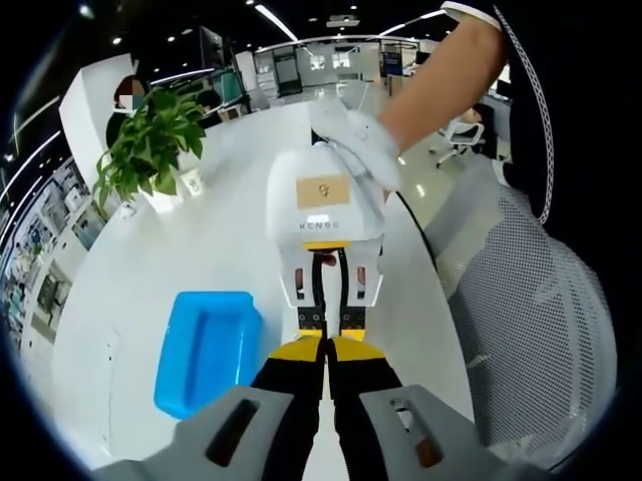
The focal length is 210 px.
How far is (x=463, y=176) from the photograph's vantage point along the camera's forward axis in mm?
239

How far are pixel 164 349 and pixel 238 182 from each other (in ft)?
1.503

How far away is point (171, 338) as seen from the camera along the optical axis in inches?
7.71

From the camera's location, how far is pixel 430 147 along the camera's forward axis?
2131 mm

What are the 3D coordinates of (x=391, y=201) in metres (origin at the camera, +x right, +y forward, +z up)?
(0.129, 0.387, 0.076)

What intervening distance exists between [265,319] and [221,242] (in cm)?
19.4

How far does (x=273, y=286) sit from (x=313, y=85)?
6.127 meters

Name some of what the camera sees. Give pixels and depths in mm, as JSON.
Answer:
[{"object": "blue container", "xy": [207, 347], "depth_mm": 229}]

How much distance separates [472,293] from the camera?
230mm

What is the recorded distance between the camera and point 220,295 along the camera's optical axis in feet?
0.754

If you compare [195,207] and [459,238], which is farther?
[195,207]

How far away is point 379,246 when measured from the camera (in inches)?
6.29

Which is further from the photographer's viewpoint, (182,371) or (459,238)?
(459,238)

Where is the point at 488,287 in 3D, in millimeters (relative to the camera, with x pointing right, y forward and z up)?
(206, 204, -58)

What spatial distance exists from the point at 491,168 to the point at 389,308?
0.737ft

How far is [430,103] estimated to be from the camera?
0.158 metres

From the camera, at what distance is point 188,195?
1.751 feet

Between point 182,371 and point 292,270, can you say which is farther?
point 182,371
